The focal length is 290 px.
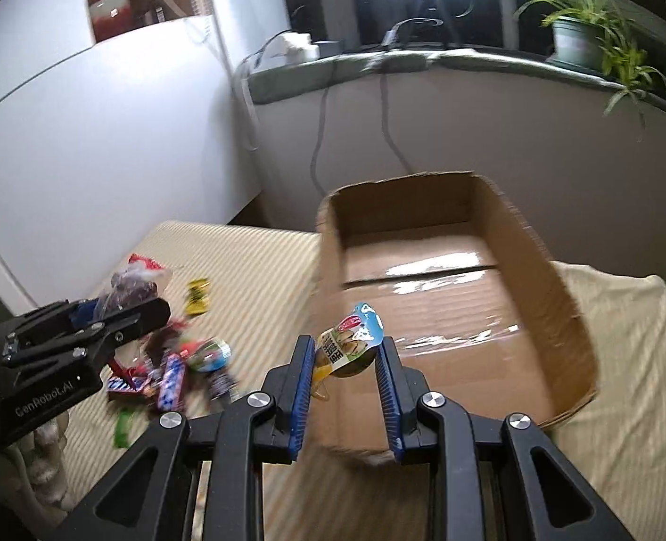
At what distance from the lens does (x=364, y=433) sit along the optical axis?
17.5 centimetres

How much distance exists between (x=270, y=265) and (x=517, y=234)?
0.260m

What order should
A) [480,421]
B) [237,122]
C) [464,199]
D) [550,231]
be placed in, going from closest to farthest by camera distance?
[480,421] < [464,199] < [550,231] < [237,122]

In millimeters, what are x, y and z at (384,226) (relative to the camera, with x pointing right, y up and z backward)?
(59, 50, -324)

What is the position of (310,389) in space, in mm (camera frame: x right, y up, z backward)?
(-8, -43, -98)

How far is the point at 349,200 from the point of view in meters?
0.307

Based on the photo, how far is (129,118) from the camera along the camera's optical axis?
0.384 meters

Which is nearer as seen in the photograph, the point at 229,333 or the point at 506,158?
the point at 229,333

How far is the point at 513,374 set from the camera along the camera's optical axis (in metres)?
0.173

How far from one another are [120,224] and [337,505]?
21.33 inches

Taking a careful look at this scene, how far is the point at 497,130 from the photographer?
42.2 cm

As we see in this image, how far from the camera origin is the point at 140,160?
435 millimetres

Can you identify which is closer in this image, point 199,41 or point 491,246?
point 491,246

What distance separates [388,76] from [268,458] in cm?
56.3

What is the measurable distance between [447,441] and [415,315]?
0.183 m

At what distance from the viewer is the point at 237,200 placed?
0.704m

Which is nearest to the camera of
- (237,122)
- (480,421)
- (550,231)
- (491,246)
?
(480,421)

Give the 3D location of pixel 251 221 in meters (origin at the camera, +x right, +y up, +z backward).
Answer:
(-0.235, 0.143, -0.813)

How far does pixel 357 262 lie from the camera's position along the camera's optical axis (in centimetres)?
29.8

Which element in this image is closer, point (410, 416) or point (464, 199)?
point (410, 416)

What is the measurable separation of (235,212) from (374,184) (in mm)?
509

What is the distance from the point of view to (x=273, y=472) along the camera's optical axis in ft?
0.544

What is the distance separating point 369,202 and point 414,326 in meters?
0.146
